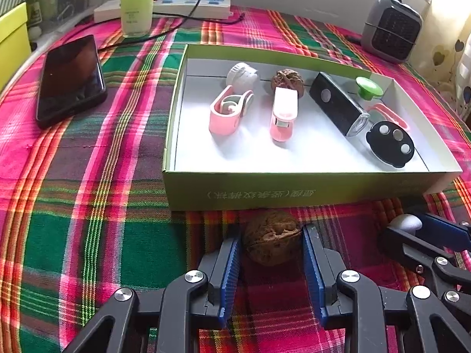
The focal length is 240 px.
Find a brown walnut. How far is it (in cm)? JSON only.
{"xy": [271, 240], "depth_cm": 10.6}
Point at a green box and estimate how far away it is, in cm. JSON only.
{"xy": [290, 186], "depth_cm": 12.4}
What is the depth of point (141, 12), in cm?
22.9
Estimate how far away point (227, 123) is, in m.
0.162
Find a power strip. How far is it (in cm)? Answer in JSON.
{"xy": [178, 6], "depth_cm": 30.5}
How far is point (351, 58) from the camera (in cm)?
35.1
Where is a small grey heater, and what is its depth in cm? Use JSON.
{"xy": [391, 24], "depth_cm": 35.7}
